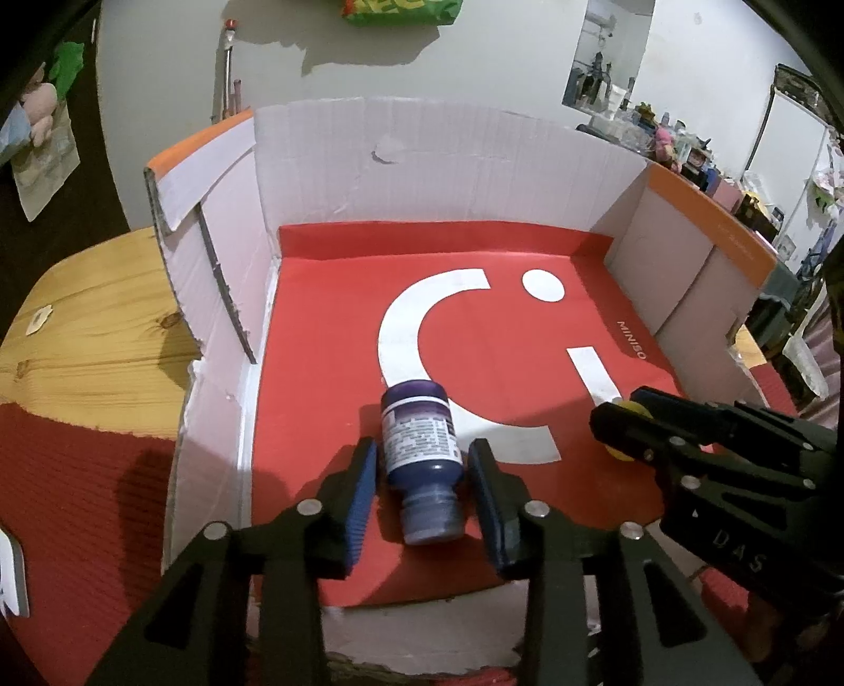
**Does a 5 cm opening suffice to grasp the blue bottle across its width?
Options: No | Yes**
Yes

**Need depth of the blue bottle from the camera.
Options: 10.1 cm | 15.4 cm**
10.1 cm

